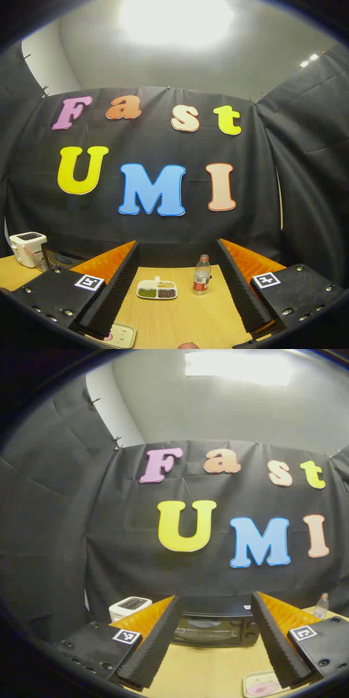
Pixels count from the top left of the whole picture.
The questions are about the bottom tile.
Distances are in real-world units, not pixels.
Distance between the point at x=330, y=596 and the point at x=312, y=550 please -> approx. 42.8 centimetres
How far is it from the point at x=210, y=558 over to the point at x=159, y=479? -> approx. 71.5 centimetres
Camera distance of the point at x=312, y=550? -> approx. 66.5 centimetres
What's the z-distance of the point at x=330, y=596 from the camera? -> approx. 50.6 centimetres
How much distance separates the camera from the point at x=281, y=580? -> approx. 68.1 centimetres
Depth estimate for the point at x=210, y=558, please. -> approx. 81.7 centimetres
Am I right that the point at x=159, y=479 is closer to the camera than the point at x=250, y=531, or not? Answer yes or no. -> no
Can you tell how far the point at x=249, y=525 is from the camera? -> approx. 82.0 centimetres
